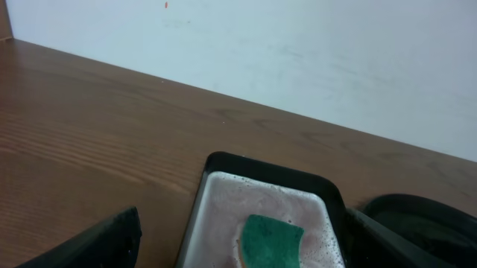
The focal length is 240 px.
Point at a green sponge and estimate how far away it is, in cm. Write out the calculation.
Position in the image: (270, 239)
Opposite edges: (240, 239), (299, 247)
Apparent span = √((299 − 240)² + (247 − 239)²) = 60 px
Real span ≈ 6.2 cm
Distance from the camera = focal length × real span ÷ apparent span = 240 × 6.2 ÷ 60 = 24.8 cm
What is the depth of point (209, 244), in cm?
25.0
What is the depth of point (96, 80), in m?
0.490
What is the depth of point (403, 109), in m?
0.595
